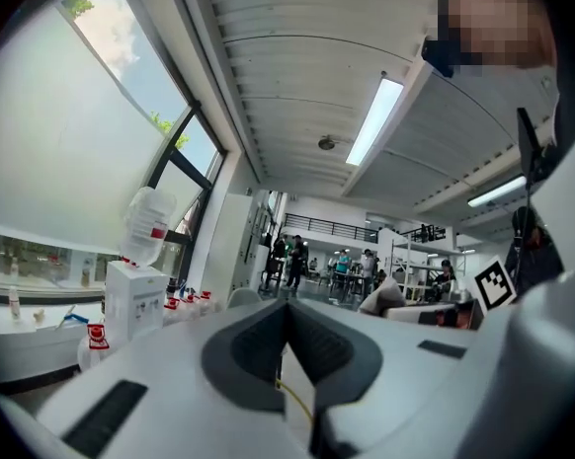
Which is nearer to us in this shot, the spot at pixel (251, 99) or the spot at pixel (194, 207)?
1) the spot at pixel (194, 207)
2) the spot at pixel (251, 99)
2)
the camera and the spot at pixel (254, 180) less than 1 m apart?
1) No
2) Yes
1)
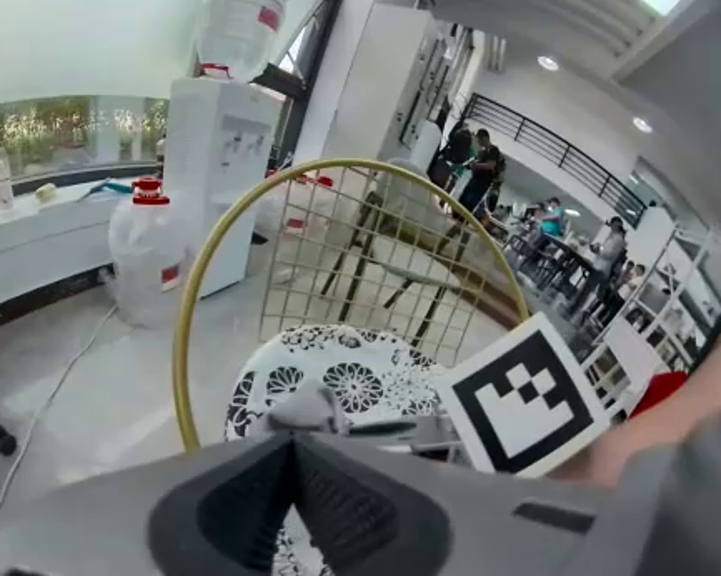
Which is nearer to us in this shot, the spot at pixel (345, 102) or the spot at pixel (70, 182)?
1) the spot at pixel (345, 102)
2) the spot at pixel (70, 182)
2)
the camera and the spot at pixel (185, 148) less than 0.5 m apart?
1) Yes
2) No
2)
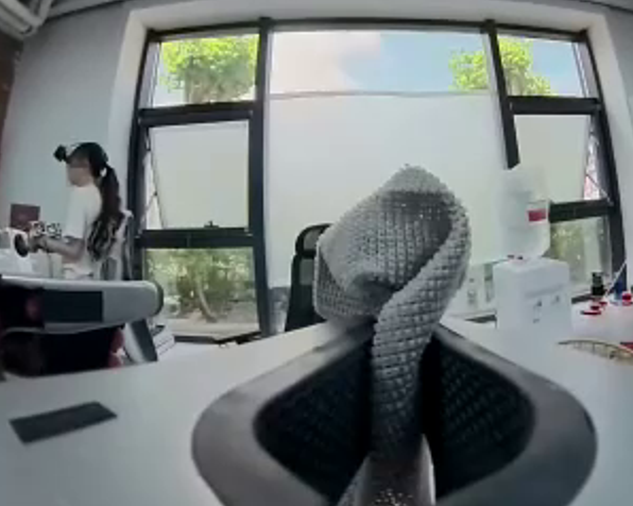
the camera and the spot at pixel (190, 215) less than 0.9 m apart?
1) No
2) Yes
1)
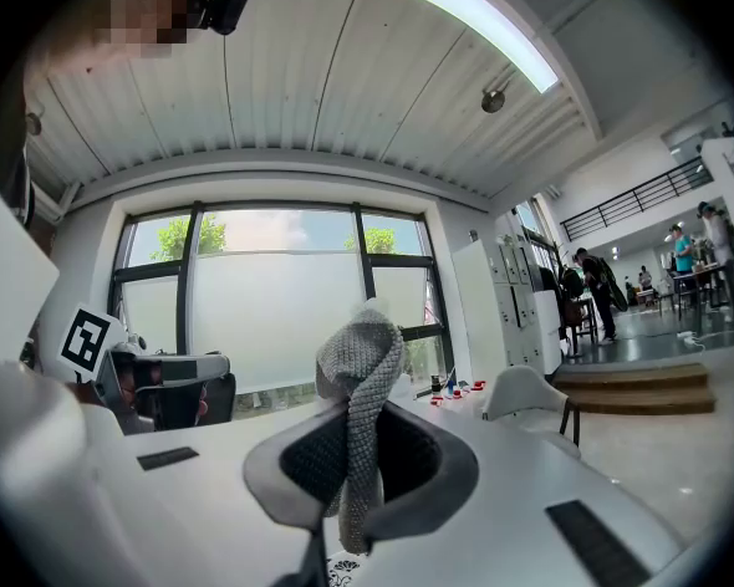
the camera and the spot at pixel (366, 295) less than 0.94 m apart?
1) No
2) Yes
1)
